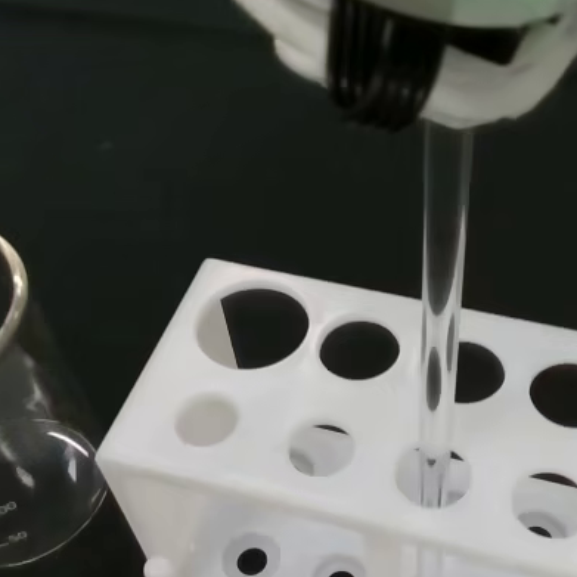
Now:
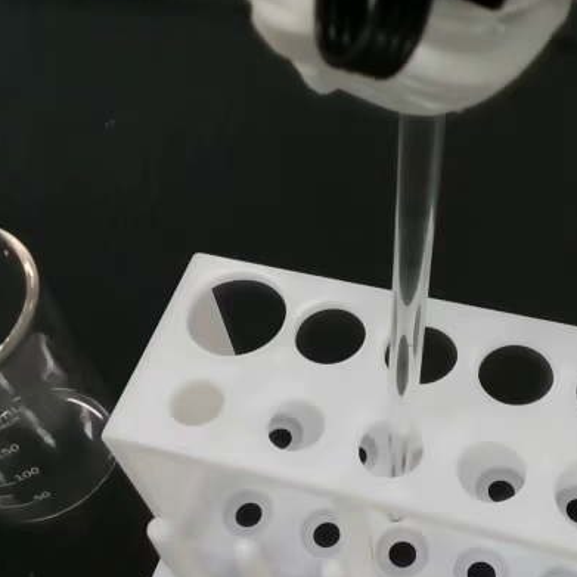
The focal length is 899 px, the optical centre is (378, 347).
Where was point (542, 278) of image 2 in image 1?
[572, 309]
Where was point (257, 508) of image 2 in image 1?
[261, 554]
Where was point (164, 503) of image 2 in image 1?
[160, 543]
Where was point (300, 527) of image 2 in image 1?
[311, 576]
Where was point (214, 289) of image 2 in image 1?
[223, 300]
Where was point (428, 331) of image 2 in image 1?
[466, 345]
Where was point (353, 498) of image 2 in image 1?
[390, 531]
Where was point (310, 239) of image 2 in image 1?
[321, 266]
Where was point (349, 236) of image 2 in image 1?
[362, 263]
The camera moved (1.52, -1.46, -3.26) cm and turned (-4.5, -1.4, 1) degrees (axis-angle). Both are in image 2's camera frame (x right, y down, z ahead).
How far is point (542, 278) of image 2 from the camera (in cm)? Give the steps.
Match in image 1: (572, 309)
Lens distortion: small
With the camera's turn undone = (572, 309) rotated by (4.5, 1.4, -1) degrees = (595, 234)
Parallax in x = 595 - 542 = 53 px
Pixels from centre = 595 - 378 = 217 px
Depth = (focal length * move right - pixels from centre * move ahead) / parallax = (899 * 1.52 - 217 * (-3.26)) / 53 = (1366.48 - (-707.42)) / 53 = 2073.9 / 53 = 39.1 cm
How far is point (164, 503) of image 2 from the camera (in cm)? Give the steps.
Match in image 1: (160, 543)
Lens distortion: small
With the camera's turn undone = (160, 543) rotated by (4.5, 1.4, -1) degrees = (189, 473)
Parallax in y = 473 - 503 = -30 px
Pixels from centre = 473 - 347 = 126 px
Depth = (focal length * move down - pixels from centre * move ahead) / parallax = (899 * (-1.46) - 126 * (-3.26)) / (-30) = (-1312.54 - (-410.76)) / (-30) = -901.78 / (-30) = 30.1 cm
